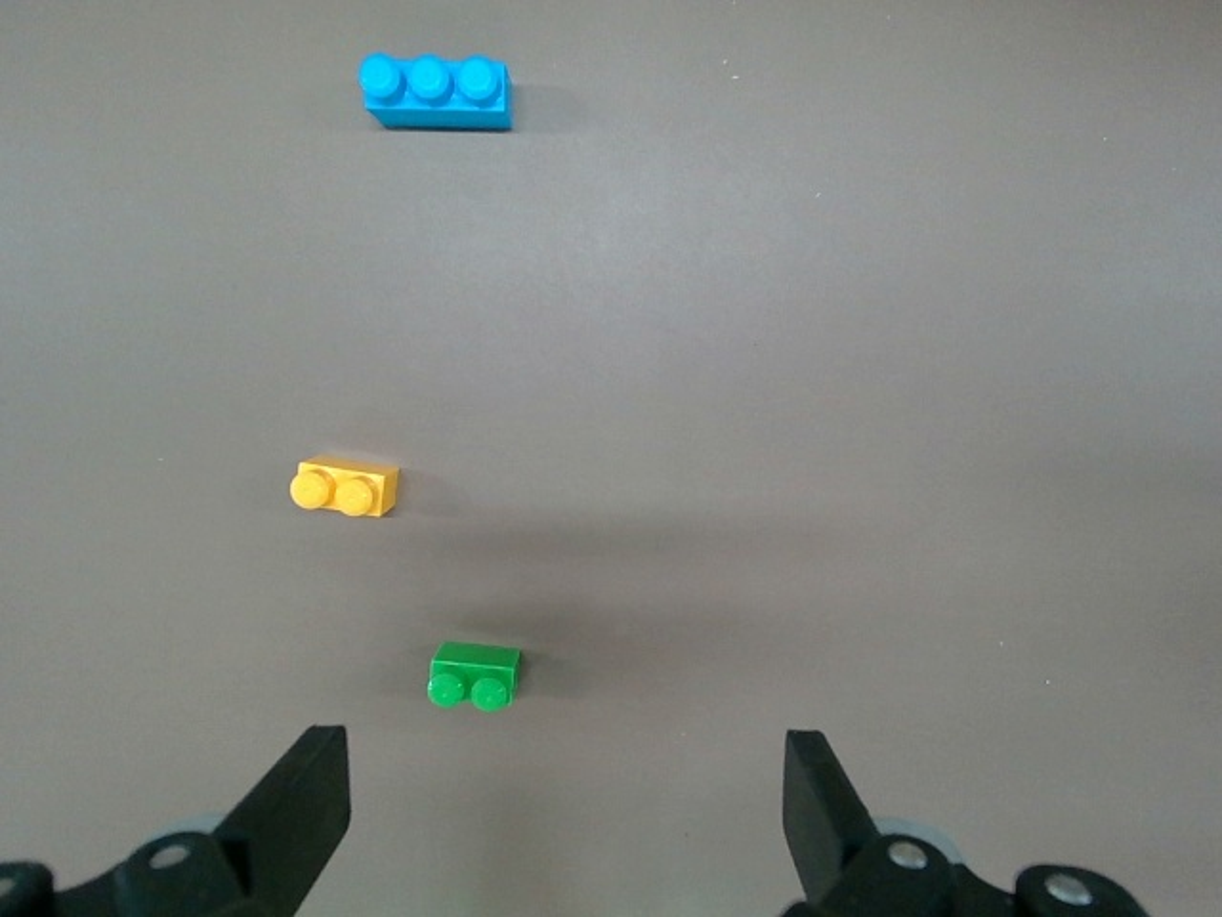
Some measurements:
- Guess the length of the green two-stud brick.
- 6.5 centimetres.
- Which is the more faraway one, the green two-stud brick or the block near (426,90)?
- The green two-stud brick.
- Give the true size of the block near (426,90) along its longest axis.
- 9.5 centimetres.
